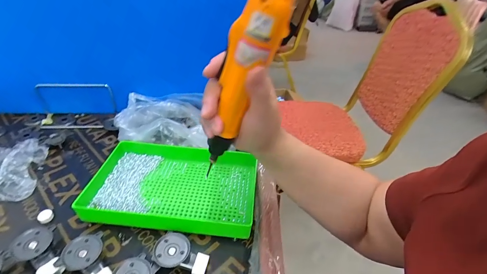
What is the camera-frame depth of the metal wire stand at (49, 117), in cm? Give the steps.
Edge pixels: (42, 107), (117, 107)
Actual span across the view: about 15.7 cm
Span in the image = 117 - 42 = 75 px
Focal length: about 270 px
Distance = focal length * actual span / span in the image = 270 * 15.7 / 75 = 56.5 cm
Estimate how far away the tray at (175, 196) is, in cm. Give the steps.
Edge pixels: (74, 199), (253, 219)
Actual span across the view: about 28.4 cm
Span in the image = sqrt((253 - 74)^2 + (219 - 199)^2) = 180 px
Distance = focal length * actual span / span in the image = 270 * 28.4 / 180 = 42.6 cm
